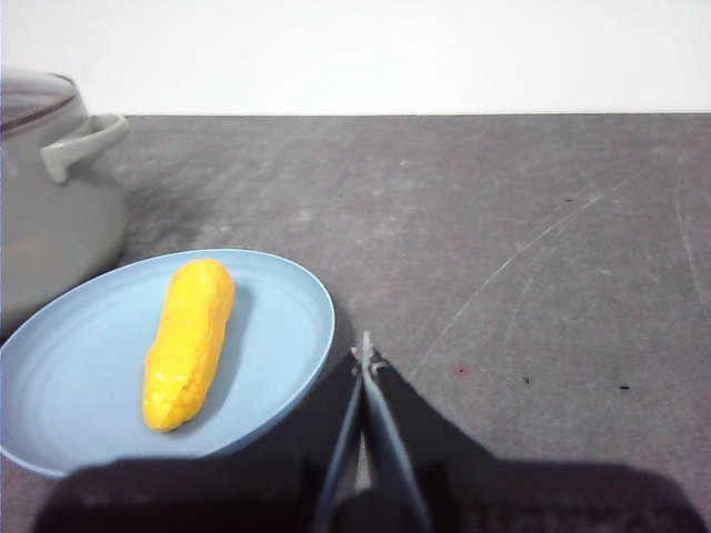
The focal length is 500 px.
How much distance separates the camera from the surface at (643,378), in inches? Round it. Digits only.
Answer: 11
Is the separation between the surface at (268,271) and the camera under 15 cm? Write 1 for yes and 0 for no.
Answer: 0
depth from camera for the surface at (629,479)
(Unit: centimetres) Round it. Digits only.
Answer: 6
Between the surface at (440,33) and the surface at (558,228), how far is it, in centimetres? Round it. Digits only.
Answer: 38
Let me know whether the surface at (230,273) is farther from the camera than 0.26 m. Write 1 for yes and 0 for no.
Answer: 1
